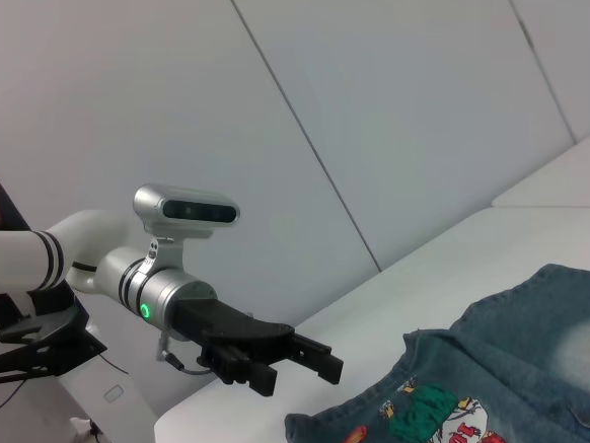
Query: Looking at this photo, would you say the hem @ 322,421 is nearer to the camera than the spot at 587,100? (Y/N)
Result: Y.
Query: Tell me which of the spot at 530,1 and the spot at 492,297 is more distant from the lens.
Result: The spot at 530,1.
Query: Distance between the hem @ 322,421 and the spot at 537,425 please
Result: 23.3 cm.
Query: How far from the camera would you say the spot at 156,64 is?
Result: 85.9 cm.
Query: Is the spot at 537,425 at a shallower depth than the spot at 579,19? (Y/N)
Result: Y.
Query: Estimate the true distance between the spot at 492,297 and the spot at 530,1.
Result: 54.5 cm.
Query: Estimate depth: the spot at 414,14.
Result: 92.8 cm.
